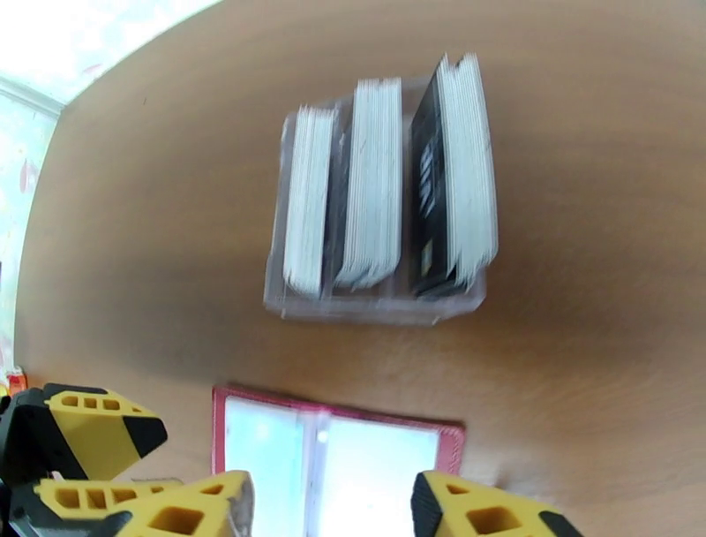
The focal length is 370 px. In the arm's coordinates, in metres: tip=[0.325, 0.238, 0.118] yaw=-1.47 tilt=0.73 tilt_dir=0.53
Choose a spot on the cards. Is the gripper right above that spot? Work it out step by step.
Cards: pixel (306, 238)
Where the gripper would land: (422, 415)
Gap right in the picture ~ -0.038 m
Gap up in the picture ~ 0.082 m
Picture right, in the arm's axes = (cos(yaw), sin(yaw)) = (cos(-1.47), sin(-1.47)) = (0.101, -0.995)
Picture up, in the arm's axes = (-sin(yaw), cos(yaw)) = (0.995, 0.101)
Move = gap right * picture right + gap up * picture up = -0.038 * (0.101, -0.995) + 0.082 * (0.995, 0.101) = (0.078, 0.046) m
Goal = tip + move = (0.325, 0.238) + (0.078, 0.046) = (0.403, 0.284) m
Distance to move = sqrt(0.078**2 + 0.046**2) = 0.091 m
Lined up (within 0.02 m)? 0.091 >= 0.02, so no
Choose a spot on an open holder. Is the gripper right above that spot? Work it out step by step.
Open holder: pixel (335, 450)
Where the gripper would land: (422, 415)
Gap right in the picture ~ -0.048 m
Gap up in the picture ~ -0.022 m
Picture right, in the arm's axes = (cos(yaw), sin(yaw)) = (cos(-1.47), sin(-1.47)) = (0.101, -0.995)
Picture up, in the arm's axes = (-sin(yaw), cos(yaw)) = (0.995, 0.101)
Move = gap right * picture right + gap up * picture up = -0.048 * (0.101, -0.995) + (-0.022) * (0.995, 0.101) = (-0.027, 0.046) m
Goal = tip + move = (0.325, 0.238) + (-0.027, 0.046) = (0.298, 0.284) m
Distance to move = sqrt((-0.027)**2 + 0.046**2) = 0.053 m
Lined up (within 0.02 m)? 0.053 >= 0.02, so no
